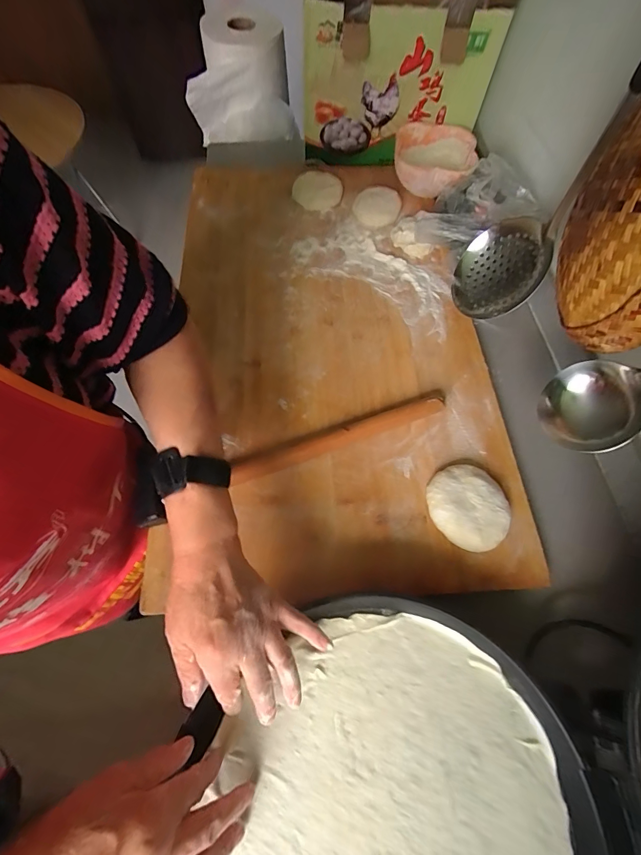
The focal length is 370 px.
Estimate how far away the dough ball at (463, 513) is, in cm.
43.4
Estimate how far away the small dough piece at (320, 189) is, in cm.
65.5
